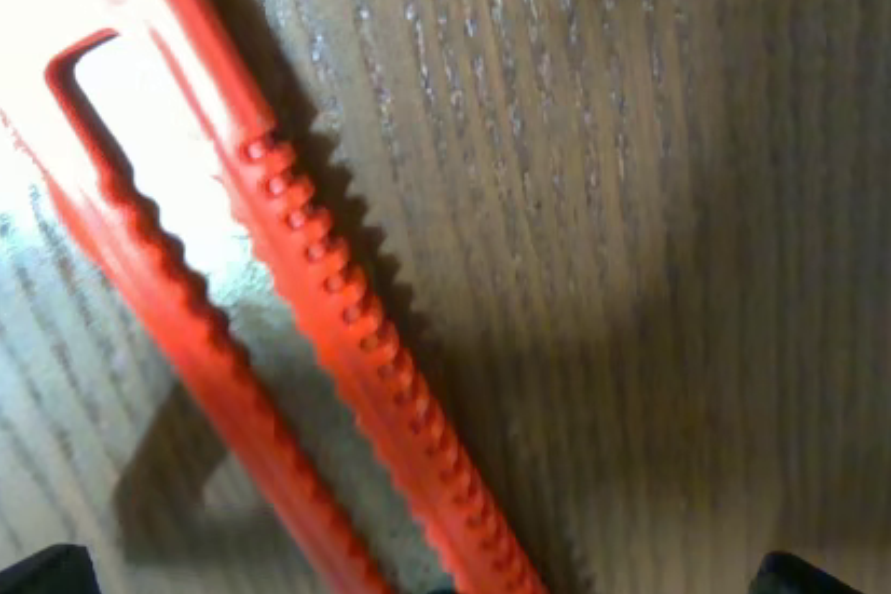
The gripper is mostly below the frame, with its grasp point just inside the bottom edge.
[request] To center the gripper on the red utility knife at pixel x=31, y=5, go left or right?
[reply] Relative to my fingers, the red utility knife at pixel x=31, y=5 is on my left.
